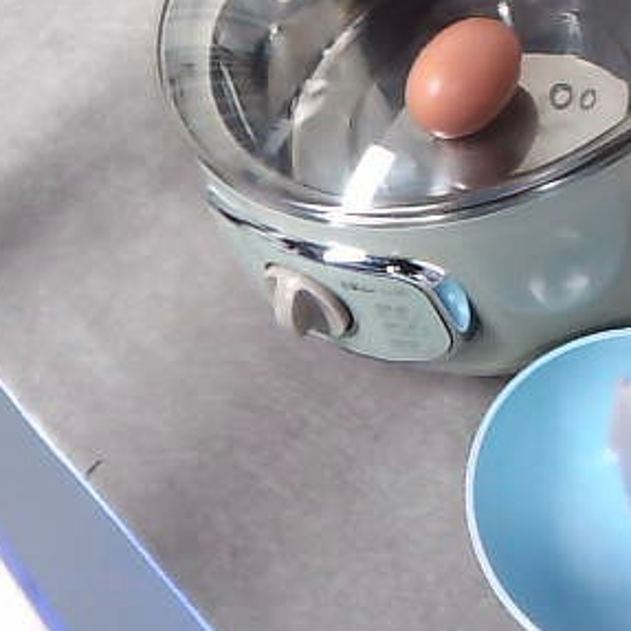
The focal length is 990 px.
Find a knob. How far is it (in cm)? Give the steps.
Position in the image: (304, 304)
Endpoints: (268, 288), (349, 329)
Size in pixels = sqrt((349 - 268)**2 + (329 - 288)**2) = 91 px
Real size ~ 3.4 cm
Depth = focal length * real size / size in pixels = 990 * 3.4 / 91 = 37.0 cm
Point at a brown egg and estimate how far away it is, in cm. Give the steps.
Position in the image: (467, 71)
Endpoints: (463, 20), (463, 135)
Size in pixels = 135 - 20 = 115 px
Real size ~ 4.9 cm
Depth = focal length * real size / size in pixels = 990 * 4.9 / 115 = 42.2 cm
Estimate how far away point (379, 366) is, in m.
0.456
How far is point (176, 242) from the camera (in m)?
0.542
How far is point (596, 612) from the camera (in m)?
0.351
